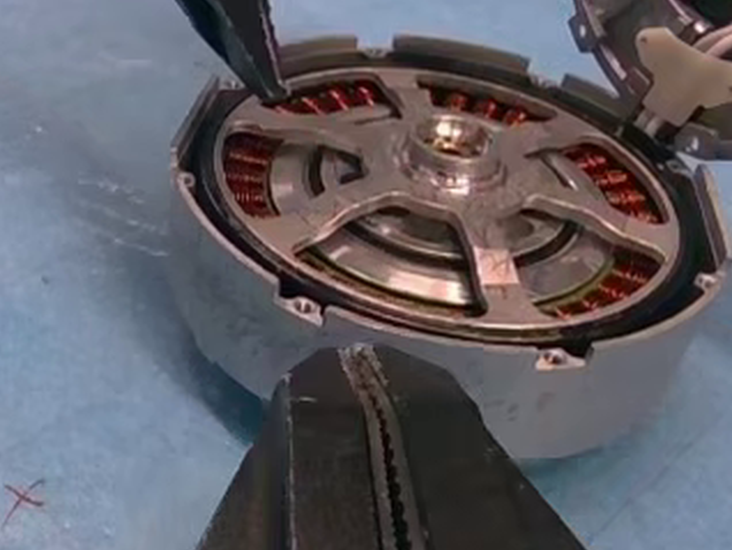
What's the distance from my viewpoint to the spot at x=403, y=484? Roughly 7.4cm
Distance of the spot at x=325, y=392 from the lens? Roughly 8.3cm
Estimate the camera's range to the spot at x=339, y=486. Roughly 7.2cm
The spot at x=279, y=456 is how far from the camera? Roughly 7.5cm
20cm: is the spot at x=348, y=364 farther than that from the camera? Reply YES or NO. NO
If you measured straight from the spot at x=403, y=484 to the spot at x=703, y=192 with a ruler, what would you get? Roughly 11.3cm
